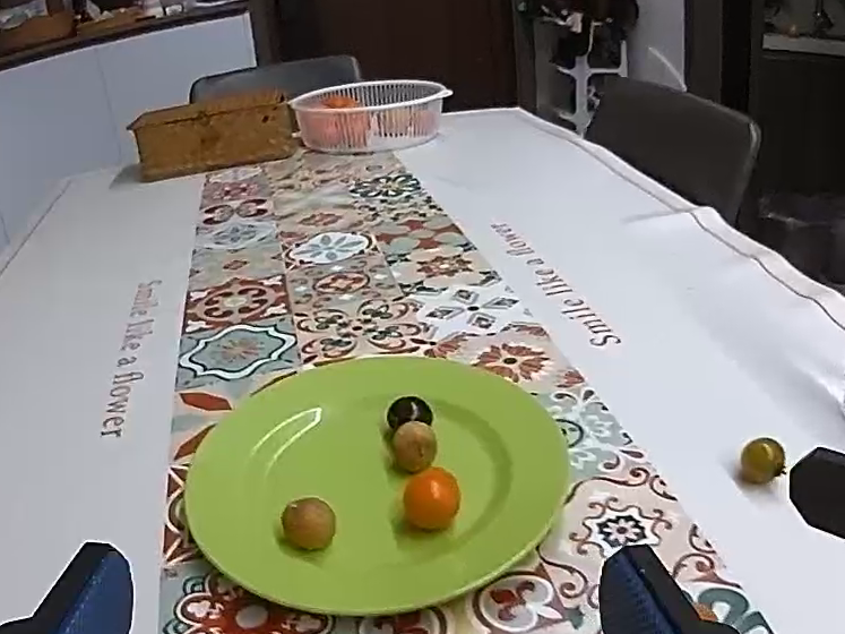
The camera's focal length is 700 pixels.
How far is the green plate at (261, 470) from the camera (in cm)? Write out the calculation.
True size ≈ 21.6 cm
Opposite edges: (182, 503), (570, 470)
Apparent size = √((570 - 182)² + (503 - 470)²) = 389 px
Distance = focal length · true size / apparent size = 700 · 21.6 / 389 = 38.9 cm
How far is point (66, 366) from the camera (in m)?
0.57
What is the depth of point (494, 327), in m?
0.55
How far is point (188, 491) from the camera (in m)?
0.38
